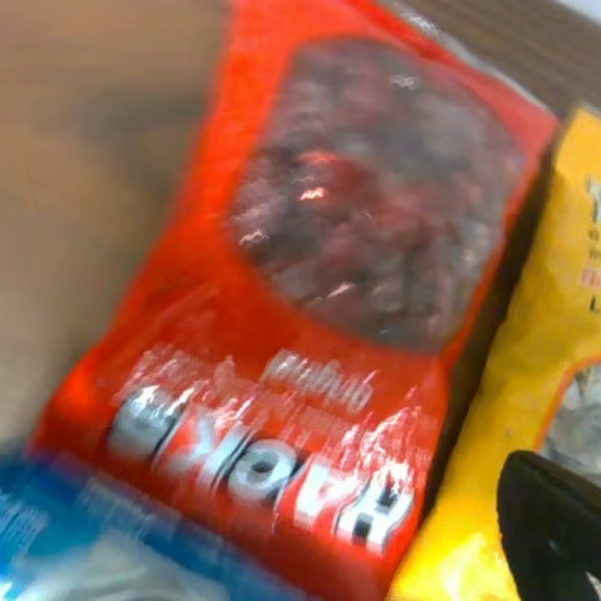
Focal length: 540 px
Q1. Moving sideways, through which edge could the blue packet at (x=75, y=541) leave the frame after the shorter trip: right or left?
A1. left

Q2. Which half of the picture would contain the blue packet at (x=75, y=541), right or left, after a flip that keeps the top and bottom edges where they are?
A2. right

